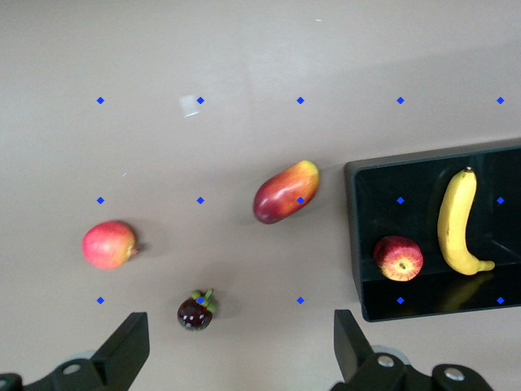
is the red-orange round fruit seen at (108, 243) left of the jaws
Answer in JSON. {"estimate": true}
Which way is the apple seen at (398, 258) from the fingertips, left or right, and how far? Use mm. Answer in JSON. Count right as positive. {"right_mm": 220}
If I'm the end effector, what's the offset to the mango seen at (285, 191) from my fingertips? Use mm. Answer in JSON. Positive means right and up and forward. {"right_mm": 43, "up_mm": 46, "forward_mm": 312}
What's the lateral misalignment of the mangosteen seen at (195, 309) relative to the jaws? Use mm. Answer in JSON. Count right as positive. {"right_mm": -106}
